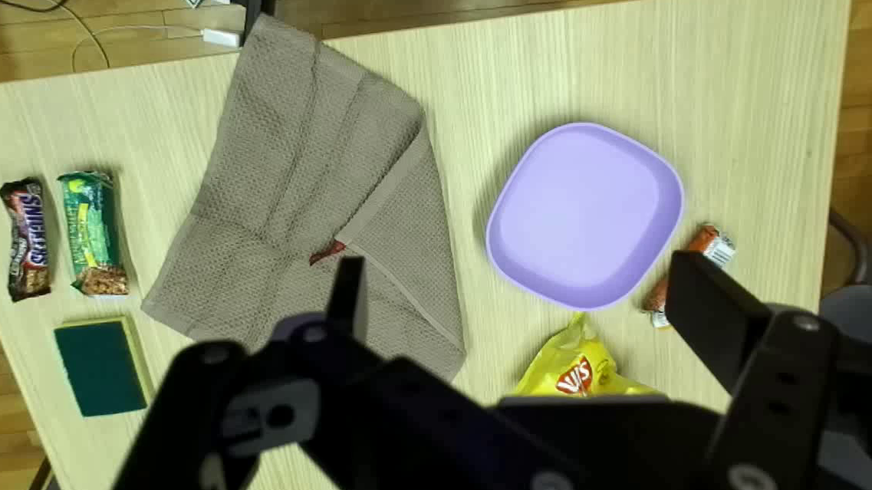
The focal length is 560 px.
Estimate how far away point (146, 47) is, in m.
1.217
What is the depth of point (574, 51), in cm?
54.4
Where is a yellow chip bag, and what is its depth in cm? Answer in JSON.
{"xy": [572, 367], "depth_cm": 59.7}
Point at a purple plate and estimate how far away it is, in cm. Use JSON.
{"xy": [589, 205], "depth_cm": 59.2}
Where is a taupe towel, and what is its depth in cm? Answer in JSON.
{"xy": [320, 179], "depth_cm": 56.6}
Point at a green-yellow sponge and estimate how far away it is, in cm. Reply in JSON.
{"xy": [102, 360], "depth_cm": 60.1}
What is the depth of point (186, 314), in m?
0.602
